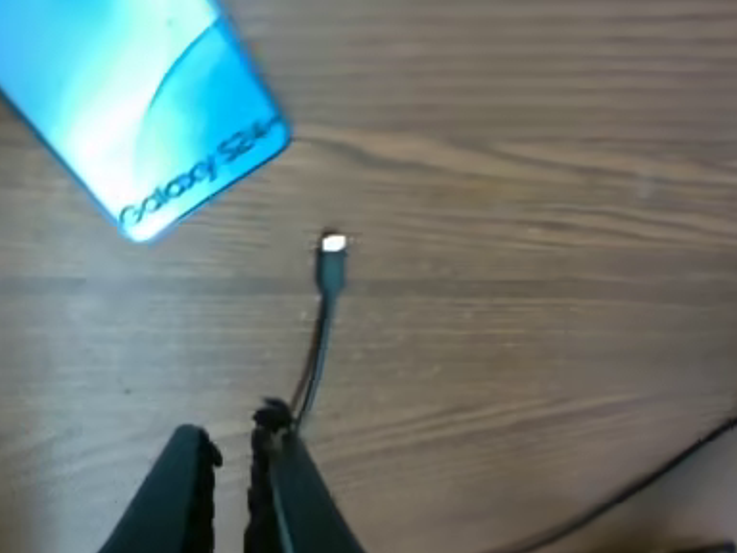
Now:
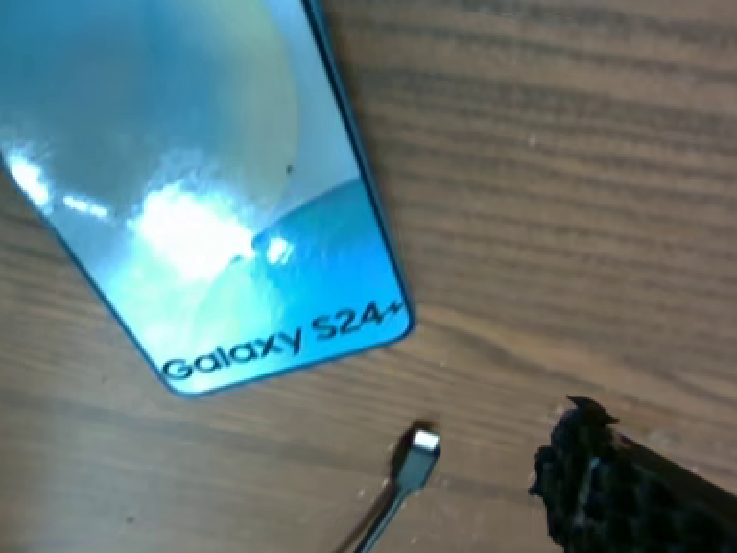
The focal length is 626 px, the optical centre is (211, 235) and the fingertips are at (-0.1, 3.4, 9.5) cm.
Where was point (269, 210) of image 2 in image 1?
[163, 60]
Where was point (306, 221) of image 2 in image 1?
[191, 64]
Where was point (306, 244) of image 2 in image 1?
[196, 82]
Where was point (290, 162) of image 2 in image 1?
[168, 16]
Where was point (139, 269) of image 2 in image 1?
[83, 128]
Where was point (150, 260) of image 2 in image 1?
[89, 118]
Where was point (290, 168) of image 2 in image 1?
[169, 21]
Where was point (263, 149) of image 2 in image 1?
[145, 8]
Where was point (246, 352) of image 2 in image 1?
[177, 187]
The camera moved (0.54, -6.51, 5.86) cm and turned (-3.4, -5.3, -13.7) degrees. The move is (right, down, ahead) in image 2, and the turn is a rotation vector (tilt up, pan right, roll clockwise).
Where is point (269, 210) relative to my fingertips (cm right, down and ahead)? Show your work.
Match in image 1: (163, 60)
Lens distortion: small
Without the rotation = (163, 60) rotated by (3.4, 5.3, 13.7) degrees = (268, 20)
Disparity in y = 20 - 210 = -190 px
Pixels from centre = 20 - 235 = -215 px
Depth = (focal length × move down - pixels from centre × move ahead) / disparity = (626 × (-6.51) - (-215) × 5.86) / (-190) = (-4075.26 - (-1259.9)) / (-190) = -2815.36 / (-190) = 14.8 cm
Right of the camera = (x - centre x) × depth / focal length = (269 - 211) × 14.8 / 626 = 1.4 cm
Down from the camera = (y - centre y) × depth / focal length = (210 - 235) × 14.8 / 626 = -0.6 cm
Offset = (right, down, depth) - fingertips = (1.4, -0.6, 14.8) - (-0.1, 3.4, 9.5) = (1.5, -4.0, 5.3) cm
Is that point where the fingertips would close? no
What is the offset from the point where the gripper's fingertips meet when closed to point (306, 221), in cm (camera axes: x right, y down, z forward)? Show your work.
Match in image 1: (191, 64)
Lens distortion: small
Without the rotation = (191, 64) rotated by (3.4, 5.3, 13.7) degrees = (295, 30)
Disparity in y = 30 - 221 = -191 px
Pixels from centre = 30 - 235 = -205 px
Depth = (focal length × move down - pixels from centre × move ahead) / disparity = (626 × (-6.51) - (-205) × 5.86) / (-191) = (-4075.26 - (-1201.3)) / (-191) = -2873.96 / (-191) = 15.0 cm
Right of the camera = (x - centre x) × depth / focal length = (306 - 211) × 15.0 / 626 = 2.3 cm
Down from the camera = (y - centre y) × depth / focal length = (221 - 235) × 15.0 / 626 = -0.3 cm
Offset = (right, down, depth) - fingertips = (2.3, -0.3, 15.0) - (-0.1, 3.4, 9.5) = (2.4, -3.7, 5.5) cm
Is that point where the fingertips would close? no
